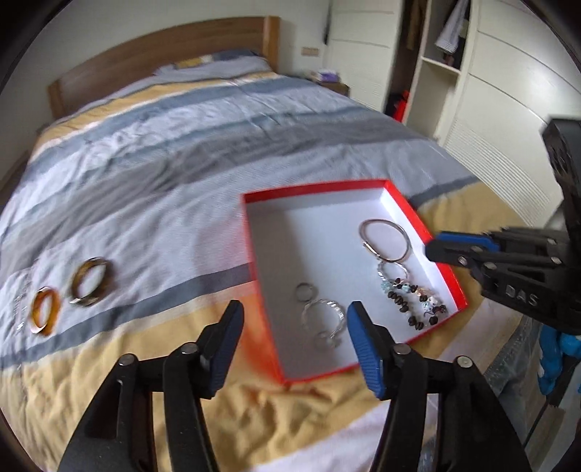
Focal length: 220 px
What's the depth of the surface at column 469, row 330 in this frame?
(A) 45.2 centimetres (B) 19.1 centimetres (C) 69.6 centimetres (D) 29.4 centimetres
B

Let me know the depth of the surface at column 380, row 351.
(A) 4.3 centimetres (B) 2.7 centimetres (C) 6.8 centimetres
C

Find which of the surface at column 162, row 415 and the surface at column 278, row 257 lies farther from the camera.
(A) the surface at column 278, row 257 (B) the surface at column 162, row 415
A

